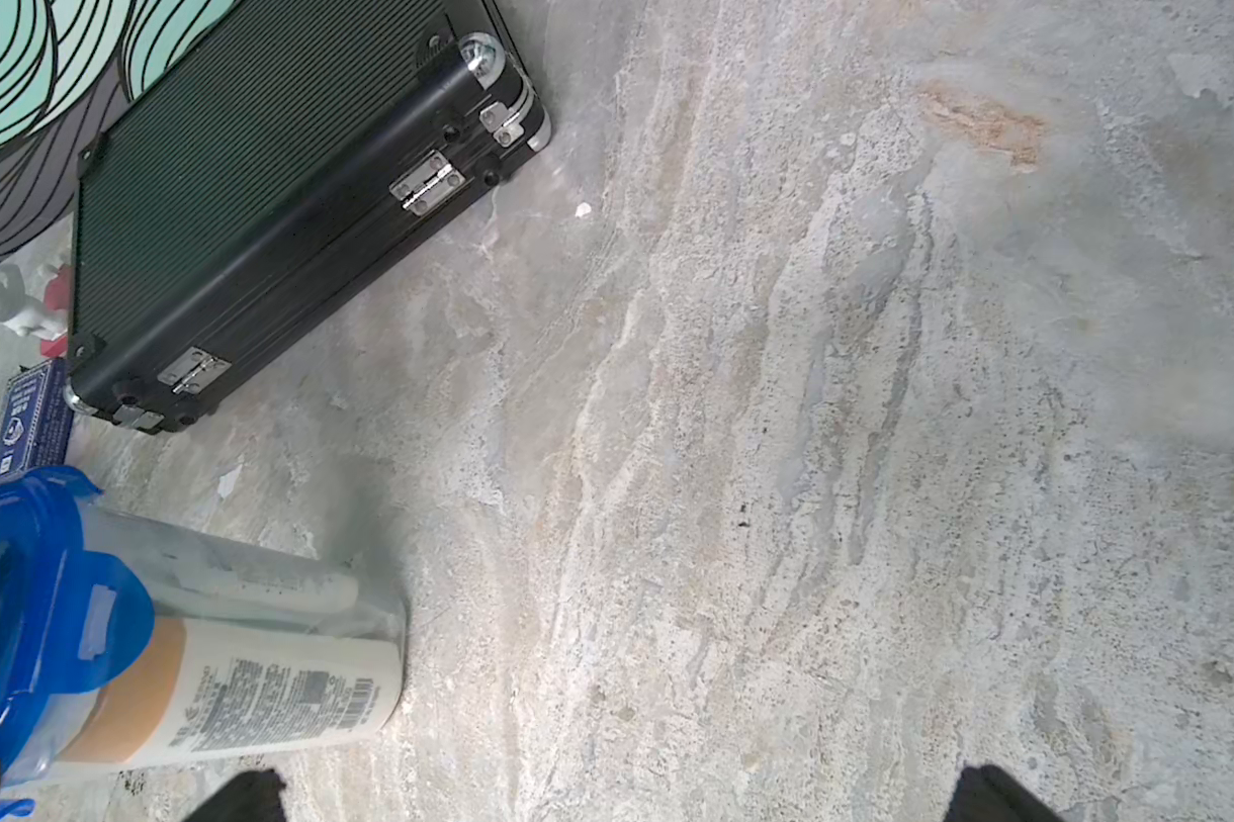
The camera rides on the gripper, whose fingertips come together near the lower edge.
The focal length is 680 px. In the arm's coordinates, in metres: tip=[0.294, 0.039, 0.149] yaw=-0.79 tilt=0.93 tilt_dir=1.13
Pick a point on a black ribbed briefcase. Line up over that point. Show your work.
Black ribbed briefcase: at (344, 110)
Spot straight below the gripper: (799, 759)
Error right in the image ≈ -0.184 m
Error up in the image ≈ 0.273 m
Image right, in the arm's axes = (cos(yaw), sin(yaw)) = (cos(-0.79), sin(-0.79)) = (0.704, -0.710)
Image up, in the arm's axes = (-sin(yaw), cos(yaw)) = (0.710, 0.704)
Move = error right · image right + error up · image up = -0.184 · (0.704, -0.710) + 0.273 · (0.710, 0.704) = (0.064, 0.323) m
Goal = tip + move = (0.294, 0.039) + (0.064, 0.323) = (0.358, 0.362) m
Length of the move = √(0.064² + 0.323²) = 0.329 m
Lined up already (within 0.02 m)? 0.329 ≥ 0.02, so no
